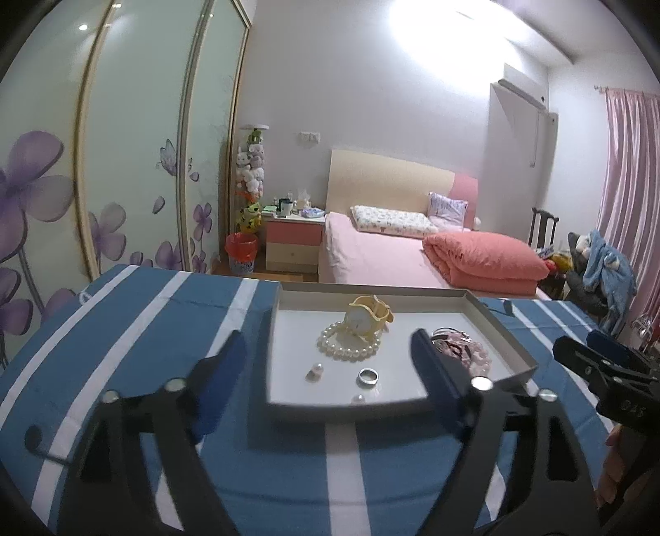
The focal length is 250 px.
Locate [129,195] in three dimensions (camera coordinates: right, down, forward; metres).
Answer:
(-0.845, -0.313, 0.792)

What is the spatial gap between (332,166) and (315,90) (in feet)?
2.38

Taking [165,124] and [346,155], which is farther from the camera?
[346,155]

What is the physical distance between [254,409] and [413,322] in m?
0.25

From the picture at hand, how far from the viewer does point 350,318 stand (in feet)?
1.04

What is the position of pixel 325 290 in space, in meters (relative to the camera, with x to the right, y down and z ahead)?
(-0.006, 0.030, 0.367)

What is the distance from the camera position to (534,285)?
3.781ft

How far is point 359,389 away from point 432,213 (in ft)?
7.08

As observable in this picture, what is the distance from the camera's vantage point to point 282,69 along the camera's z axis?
1668 millimetres

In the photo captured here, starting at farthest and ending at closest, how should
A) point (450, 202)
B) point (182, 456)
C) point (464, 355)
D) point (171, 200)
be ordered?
point (450, 202), point (171, 200), point (464, 355), point (182, 456)

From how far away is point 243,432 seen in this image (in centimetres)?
17.4

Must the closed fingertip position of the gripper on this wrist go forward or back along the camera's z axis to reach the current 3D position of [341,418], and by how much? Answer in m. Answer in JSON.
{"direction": "forward", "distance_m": 0.059}

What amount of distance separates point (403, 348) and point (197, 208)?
1.61 m

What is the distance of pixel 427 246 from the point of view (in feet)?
5.10

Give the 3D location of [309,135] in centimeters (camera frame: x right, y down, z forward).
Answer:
(-16.5, -114.2, 195.0)

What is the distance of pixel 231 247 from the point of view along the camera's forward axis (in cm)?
183.1

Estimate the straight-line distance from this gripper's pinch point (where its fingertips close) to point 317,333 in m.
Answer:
0.19

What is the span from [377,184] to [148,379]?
7.078 ft

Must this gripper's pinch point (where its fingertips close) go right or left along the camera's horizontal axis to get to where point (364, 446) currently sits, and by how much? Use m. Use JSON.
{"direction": "right", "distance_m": 0.030}

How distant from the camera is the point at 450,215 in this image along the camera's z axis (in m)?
2.07

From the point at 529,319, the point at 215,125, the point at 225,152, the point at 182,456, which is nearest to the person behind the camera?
the point at 182,456

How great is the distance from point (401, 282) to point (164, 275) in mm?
1019

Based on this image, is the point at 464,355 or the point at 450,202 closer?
the point at 464,355

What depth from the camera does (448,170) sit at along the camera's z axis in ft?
6.93

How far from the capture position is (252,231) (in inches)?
79.51

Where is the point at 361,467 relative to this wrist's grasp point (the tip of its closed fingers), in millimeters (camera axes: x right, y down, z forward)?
(27, 125, 27)

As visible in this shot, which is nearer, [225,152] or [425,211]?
[225,152]
